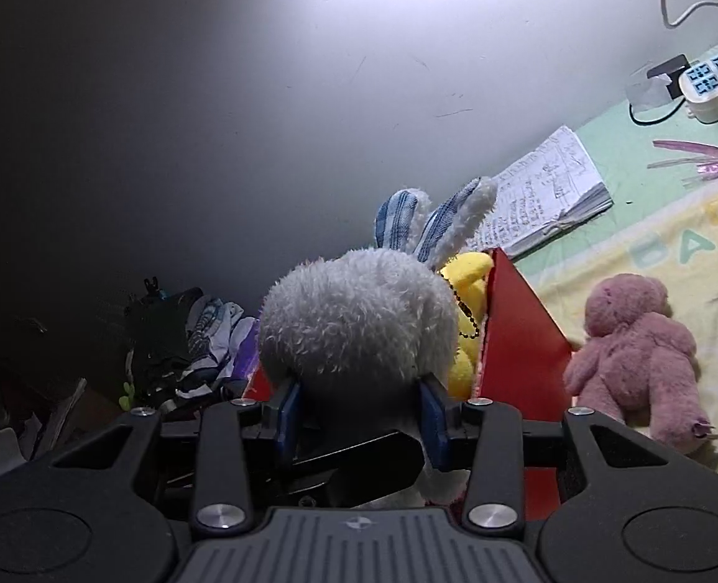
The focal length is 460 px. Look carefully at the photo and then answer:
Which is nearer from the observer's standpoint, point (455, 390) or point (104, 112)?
point (455, 390)

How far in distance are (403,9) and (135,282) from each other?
0.946 m

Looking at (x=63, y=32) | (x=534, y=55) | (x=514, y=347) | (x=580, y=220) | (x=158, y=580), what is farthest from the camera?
(x=63, y=32)

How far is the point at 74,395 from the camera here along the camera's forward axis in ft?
3.869

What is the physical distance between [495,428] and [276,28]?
2.273ft

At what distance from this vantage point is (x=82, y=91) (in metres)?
0.766

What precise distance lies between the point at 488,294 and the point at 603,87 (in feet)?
1.526

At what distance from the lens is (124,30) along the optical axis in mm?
657

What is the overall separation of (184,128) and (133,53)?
0.178 metres

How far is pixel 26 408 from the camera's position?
1.994 metres

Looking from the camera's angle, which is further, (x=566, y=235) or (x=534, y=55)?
(x=534, y=55)

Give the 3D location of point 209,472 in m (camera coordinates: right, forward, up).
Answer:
(-0.024, 0.069, -0.030)

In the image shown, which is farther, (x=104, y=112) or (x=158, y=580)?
(x=104, y=112)

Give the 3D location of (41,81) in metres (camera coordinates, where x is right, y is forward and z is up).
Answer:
(-0.705, 0.768, 0.454)

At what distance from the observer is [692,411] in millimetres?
217

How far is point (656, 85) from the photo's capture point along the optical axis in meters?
0.461

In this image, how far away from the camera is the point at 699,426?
20.9 cm

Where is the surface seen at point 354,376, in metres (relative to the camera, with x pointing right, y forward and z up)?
(-0.001, 0.128, -0.024)

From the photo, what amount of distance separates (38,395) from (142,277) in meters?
1.657

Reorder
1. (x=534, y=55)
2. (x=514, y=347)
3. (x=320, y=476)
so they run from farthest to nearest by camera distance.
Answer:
(x=534, y=55), (x=514, y=347), (x=320, y=476)

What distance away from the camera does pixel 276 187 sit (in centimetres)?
81.7

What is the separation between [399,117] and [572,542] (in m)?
0.687

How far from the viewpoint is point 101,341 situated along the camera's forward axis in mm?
1421
